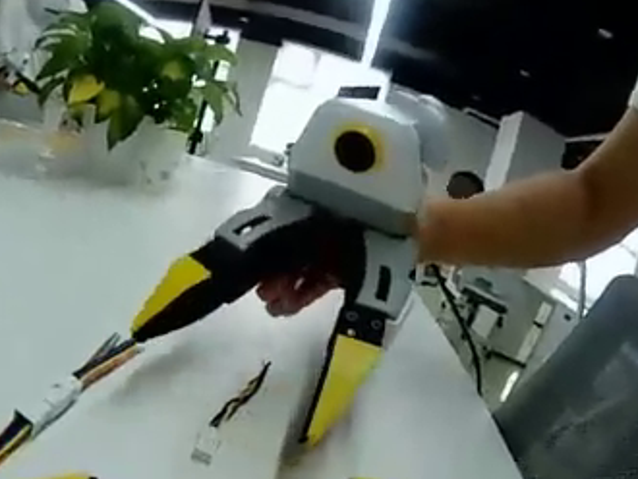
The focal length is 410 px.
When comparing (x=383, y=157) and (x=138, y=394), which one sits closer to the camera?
(x=138, y=394)

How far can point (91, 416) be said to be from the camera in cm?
14.2

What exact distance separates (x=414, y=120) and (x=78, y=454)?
242 millimetres

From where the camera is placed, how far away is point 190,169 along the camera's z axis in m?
1.189

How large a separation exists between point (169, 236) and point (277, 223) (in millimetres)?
256

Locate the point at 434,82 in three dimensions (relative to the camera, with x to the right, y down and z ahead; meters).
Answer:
(1.683, -2.191, 5.270)

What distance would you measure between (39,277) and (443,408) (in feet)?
1.027

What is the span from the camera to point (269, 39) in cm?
520.6

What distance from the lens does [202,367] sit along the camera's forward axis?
0.711 feet

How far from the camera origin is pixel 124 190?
60.3cm

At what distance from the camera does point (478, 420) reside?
0.929 ft

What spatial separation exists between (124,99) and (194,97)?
0.134 m

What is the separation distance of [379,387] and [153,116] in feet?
1.850

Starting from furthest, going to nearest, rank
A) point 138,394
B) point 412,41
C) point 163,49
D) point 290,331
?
1. point 412,41
2. point 163,49
3. point 290,331
4. point 138,394

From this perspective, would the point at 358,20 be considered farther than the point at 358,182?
Yes

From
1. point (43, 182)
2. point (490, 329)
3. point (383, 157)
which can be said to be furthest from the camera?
point (490, 329)

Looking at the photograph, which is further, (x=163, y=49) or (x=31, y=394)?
(x=163, y=49)

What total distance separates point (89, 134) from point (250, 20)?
17.974 feet

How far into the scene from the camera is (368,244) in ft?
0.748

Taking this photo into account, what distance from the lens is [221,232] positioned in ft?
0.699

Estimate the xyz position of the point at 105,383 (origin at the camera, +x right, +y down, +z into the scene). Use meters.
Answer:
(-0.101, 0.069, 0.168)

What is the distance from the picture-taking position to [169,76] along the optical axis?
0.585 meters

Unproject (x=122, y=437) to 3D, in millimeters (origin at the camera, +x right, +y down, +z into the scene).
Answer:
(-79, 82, 140)
